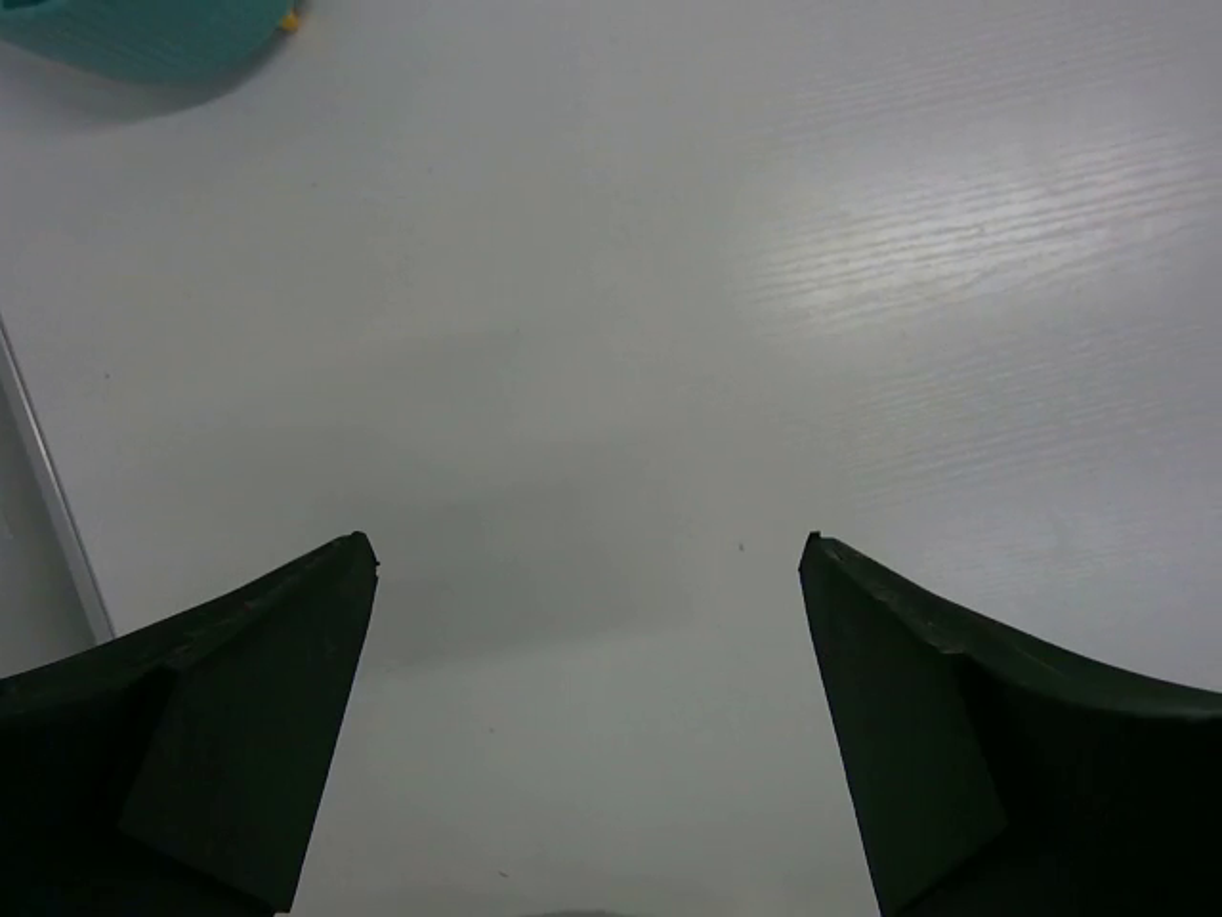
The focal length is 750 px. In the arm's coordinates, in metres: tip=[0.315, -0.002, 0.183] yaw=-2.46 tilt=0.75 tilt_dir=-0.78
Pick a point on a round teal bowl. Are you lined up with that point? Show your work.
Round teal bowl: at (121, 39)
Going straight down, the gripper lands at: (639, 453)
Offset right in the image ≈ -0.165 m
Offset up in the image ≈ 0.144 m
Image right, in the arm's axes = (cos(yaw), sin(yaw)) = (cos(-2.46), sin(-2.46)) = (-0.777, -0.630)
Image up, in the arm's axes = (-sin(yaw), cos(yaw)) = (0.630, -0.777)
Move = offset right × image right + offset up × image up = -0.165 × (-0.777, -0.630) + 0.144 × (0.630, -0.777) = (0.219, -0.008) m
Target = tip + move = (0.315, -0.002) + (0.219, -0.008) = (0.534, -0.010) m
Distance to move = √(0.219² + (-0.008)²) = 0.219 m
Lined up (within 0.02 m)? 0.219 ≥ 0.02, so no
